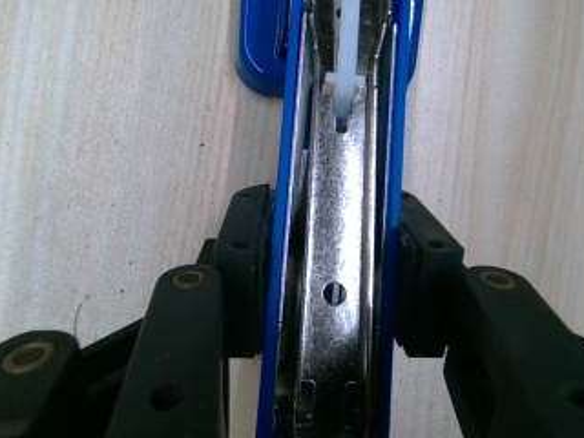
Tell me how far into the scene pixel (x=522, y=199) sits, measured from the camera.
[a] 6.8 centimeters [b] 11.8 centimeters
b
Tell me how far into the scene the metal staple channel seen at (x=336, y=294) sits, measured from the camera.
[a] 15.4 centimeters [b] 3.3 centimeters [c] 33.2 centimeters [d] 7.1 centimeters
d
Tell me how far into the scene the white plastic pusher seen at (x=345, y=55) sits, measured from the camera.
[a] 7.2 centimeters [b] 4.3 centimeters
a
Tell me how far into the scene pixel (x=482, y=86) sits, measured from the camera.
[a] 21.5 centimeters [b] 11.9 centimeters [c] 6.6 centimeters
b
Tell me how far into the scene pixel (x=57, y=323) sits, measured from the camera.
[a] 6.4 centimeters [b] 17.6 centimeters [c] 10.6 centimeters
c
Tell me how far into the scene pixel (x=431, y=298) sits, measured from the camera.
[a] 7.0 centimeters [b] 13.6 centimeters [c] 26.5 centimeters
a
